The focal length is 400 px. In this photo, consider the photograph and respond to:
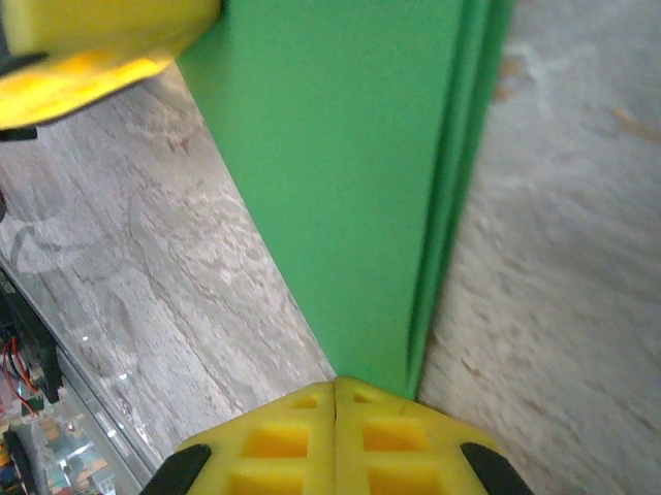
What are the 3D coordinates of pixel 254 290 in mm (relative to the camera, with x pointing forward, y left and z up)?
(108, 21, -11)

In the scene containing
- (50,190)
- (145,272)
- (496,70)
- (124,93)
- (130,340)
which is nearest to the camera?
(496,70)

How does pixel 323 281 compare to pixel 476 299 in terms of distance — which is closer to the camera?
pixel 476 299

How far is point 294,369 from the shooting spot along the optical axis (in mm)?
105

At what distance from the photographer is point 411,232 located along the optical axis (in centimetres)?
7.0

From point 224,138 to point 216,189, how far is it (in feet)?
0.050

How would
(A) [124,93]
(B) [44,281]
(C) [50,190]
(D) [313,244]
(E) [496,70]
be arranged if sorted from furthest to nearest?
(B) [44,281] → (C) [50,190] → (A) [124,93] → (D) [313,244] → (E) [496,70]

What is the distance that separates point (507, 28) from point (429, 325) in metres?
0.049

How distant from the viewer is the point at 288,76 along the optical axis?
0.258 feet

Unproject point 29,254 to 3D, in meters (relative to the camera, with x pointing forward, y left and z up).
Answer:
(0.279, 0.211, -0.004)

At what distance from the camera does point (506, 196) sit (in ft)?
0.194

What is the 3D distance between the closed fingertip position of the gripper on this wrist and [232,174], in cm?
6.0

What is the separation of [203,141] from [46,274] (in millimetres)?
221

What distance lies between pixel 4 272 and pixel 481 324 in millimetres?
434

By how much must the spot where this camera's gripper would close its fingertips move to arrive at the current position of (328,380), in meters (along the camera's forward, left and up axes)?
(0.004, 0.002, 0.003)

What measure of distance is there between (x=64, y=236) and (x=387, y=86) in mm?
212

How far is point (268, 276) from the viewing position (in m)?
0.103

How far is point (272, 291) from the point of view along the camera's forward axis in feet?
0.338

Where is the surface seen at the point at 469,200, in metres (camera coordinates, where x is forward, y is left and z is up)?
(0.063, -0.021, 0.007)

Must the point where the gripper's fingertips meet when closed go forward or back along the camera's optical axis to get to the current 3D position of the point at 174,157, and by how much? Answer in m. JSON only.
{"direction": "forward", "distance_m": 0.024}

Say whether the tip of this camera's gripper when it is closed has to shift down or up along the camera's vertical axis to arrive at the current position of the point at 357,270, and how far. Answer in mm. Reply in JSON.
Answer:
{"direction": "up", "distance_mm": 31}

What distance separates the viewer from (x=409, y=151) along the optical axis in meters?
0.065

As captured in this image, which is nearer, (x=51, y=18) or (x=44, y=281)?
(x=51, y=18)

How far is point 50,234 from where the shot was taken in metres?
0.229

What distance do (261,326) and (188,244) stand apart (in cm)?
3.7

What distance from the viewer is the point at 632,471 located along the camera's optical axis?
0.057m

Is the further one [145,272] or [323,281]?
[145,272]
